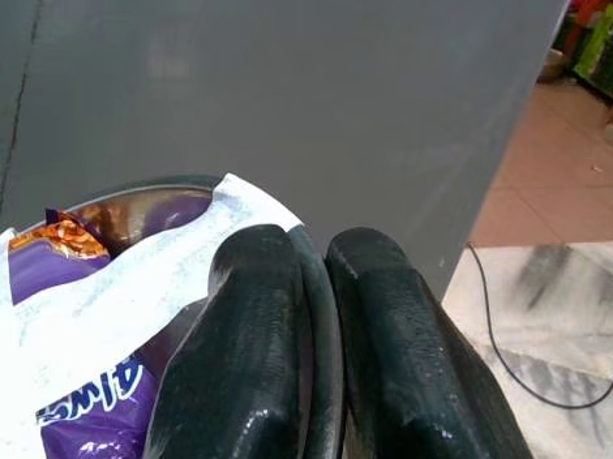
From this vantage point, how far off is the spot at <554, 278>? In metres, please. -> about 1.365 m
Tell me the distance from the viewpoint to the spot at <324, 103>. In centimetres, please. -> about 28.9 cm
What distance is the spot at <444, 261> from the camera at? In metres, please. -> about 0.417 m
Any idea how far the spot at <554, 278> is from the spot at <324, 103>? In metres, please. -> about 1.253 m
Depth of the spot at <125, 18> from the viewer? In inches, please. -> about 9.0 in
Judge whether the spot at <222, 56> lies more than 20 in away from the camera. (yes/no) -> no
